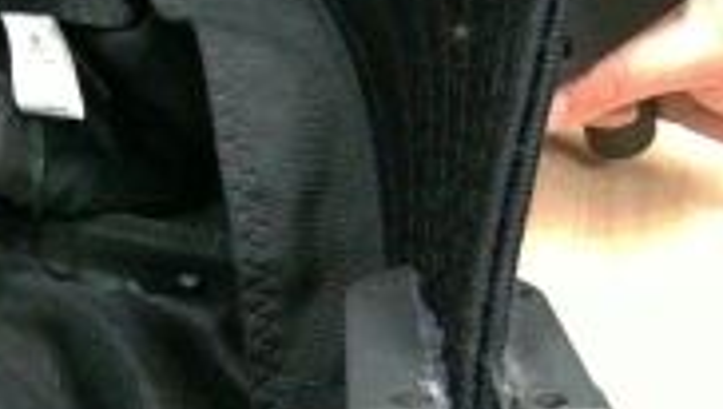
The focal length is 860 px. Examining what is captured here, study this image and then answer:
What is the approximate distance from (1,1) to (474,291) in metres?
0.205

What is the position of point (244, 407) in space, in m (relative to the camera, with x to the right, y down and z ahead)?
(-0.031, 0.053, 0.222)

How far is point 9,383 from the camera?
22.2cm

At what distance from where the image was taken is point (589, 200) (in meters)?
0.298

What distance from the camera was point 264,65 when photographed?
0.200m

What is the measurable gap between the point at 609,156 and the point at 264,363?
16.9 centimetres

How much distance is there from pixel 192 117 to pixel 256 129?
0.057 metres

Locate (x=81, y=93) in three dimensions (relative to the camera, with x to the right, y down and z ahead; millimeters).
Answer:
(-79, -31, 245)

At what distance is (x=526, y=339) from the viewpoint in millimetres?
88

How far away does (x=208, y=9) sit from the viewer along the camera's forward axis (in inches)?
8.12

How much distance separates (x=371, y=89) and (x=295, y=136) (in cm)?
2.0

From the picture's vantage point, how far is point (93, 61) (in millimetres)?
246

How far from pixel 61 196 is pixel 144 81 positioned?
0.042m

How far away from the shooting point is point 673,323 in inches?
10.33

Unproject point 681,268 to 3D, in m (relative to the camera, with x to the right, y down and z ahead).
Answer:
(0.104, 0.021, 0.280)

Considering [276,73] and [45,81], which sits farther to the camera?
[45,81]

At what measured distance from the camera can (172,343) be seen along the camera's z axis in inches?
9.16

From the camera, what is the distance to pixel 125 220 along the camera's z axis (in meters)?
0.253

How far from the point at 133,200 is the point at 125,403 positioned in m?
0.063
